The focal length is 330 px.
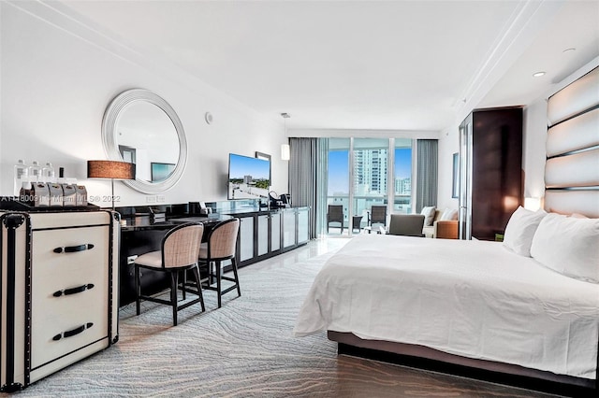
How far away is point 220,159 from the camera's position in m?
4.94

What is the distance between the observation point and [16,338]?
1.81 meters

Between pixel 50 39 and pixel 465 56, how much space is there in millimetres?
3876

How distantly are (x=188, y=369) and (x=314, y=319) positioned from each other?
34.3 inches

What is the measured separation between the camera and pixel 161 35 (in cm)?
308

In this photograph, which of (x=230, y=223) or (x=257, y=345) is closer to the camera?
(x=257, y=345)

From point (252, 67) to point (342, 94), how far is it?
5.21 ft

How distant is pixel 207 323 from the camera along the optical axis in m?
2.79

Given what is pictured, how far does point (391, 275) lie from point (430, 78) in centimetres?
309

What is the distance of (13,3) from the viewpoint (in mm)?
2381

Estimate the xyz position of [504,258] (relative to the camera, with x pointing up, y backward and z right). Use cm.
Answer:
(-47, -256, 162)

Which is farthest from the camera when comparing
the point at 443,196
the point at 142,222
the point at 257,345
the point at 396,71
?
the point at 443,196

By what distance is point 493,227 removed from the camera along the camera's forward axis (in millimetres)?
4348

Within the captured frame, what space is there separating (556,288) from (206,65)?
3.83 metres

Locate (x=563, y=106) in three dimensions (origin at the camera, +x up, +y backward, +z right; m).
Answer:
(0.84, -2.96, 2.41)

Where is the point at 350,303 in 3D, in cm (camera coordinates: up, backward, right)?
(-69, -216, 34)

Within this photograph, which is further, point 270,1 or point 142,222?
point 142,222

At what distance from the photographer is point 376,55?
3486mm

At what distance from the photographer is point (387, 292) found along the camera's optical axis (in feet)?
6.79

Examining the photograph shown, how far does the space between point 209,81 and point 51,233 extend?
3006 mm

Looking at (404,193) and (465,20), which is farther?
(404,193)

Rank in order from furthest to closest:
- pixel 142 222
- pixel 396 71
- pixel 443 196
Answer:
pixel 443 196 > pixel 396 71 > pixel 142 222

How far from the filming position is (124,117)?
10.9 feet
